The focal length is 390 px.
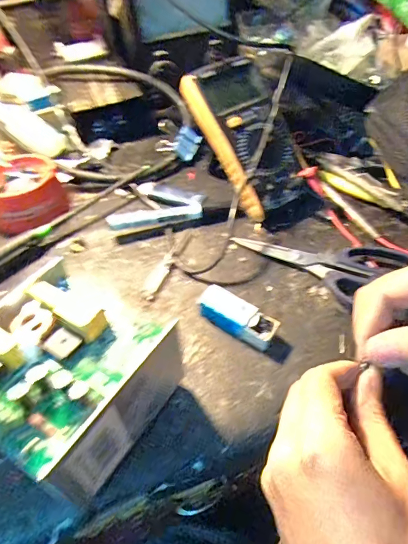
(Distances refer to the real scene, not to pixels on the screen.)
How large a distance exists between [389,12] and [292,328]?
468mm

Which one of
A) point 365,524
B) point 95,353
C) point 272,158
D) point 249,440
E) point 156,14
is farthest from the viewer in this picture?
point 156,14

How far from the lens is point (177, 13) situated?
541 millimetres

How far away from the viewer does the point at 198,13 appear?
0.534m

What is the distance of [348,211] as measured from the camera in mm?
422

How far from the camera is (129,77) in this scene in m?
0.535

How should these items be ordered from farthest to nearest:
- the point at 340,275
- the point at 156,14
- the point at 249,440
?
1. the point at 156,14
2. the point at 340,275
3. the point at 249,440

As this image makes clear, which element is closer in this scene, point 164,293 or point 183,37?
point 164,293

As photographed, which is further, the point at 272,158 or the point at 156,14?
the point at 156,14

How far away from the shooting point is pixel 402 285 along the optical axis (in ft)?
0.747

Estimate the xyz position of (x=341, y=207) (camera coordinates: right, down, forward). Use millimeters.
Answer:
(150, -71, 425)

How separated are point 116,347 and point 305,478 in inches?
5.66

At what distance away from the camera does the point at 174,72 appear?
56.7cm

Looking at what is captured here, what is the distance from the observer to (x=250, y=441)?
28.9 cm

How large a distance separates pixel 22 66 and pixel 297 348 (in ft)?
1.811

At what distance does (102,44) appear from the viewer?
0.598 meters

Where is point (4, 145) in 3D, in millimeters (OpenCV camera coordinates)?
(-237, -150, 472)

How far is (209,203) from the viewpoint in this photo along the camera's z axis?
43.0 centimetres

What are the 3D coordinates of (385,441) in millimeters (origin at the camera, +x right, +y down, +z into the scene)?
(90, 84, 196)

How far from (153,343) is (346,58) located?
1.263 ft

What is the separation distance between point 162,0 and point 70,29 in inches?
7.17

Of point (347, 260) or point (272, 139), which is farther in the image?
point (272, 139)

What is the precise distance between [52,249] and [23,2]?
43.0 centimetres
